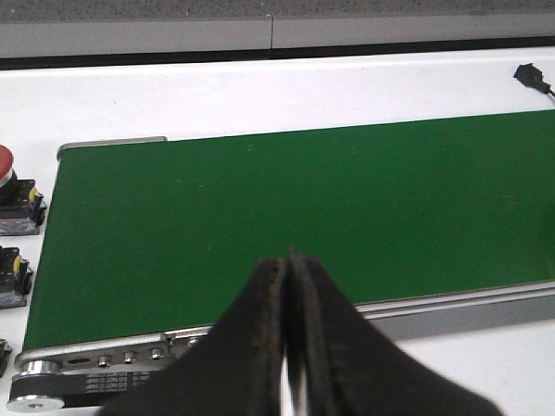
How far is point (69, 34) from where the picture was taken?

The depth is 47.2 centimetres.

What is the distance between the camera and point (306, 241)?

Roughly 30.0 centimetres from the viewpoint.

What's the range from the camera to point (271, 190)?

About 32.4 centimetres from the camera.

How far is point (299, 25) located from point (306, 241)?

That's roughly 29.7 centimetres.

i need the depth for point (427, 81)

Point (427, 81) sits about 50.5 centimetres away.

